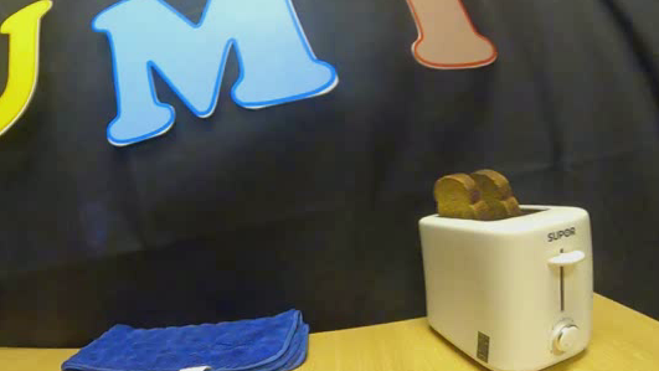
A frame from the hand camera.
The distance from the camera to pixel <433, 336> is 43.9 centimetres.
Of the pair pixel <117, 348> and pixel <107, 80>, the one farther out is pixel <107, 80>.
Pixel <114, 5> is at a depth of 56.7 centimetres.
The camera's distance to pixel <323, 317> comes out to 54.1 centimetres.
The camera depth at pixel <413, 53> is 59.0 centimetres.
